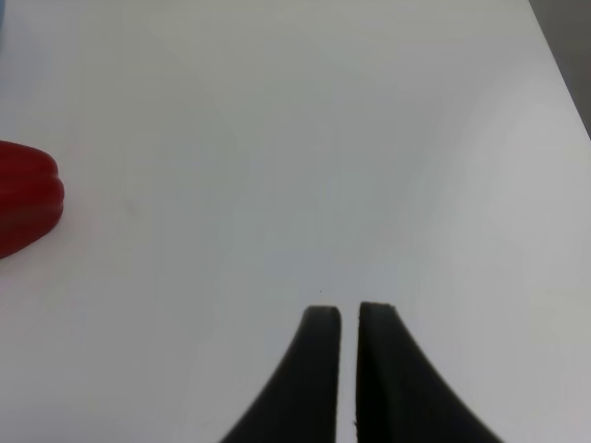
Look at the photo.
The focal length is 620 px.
The distance from the fingertips to the bell pepper is 38 cm.
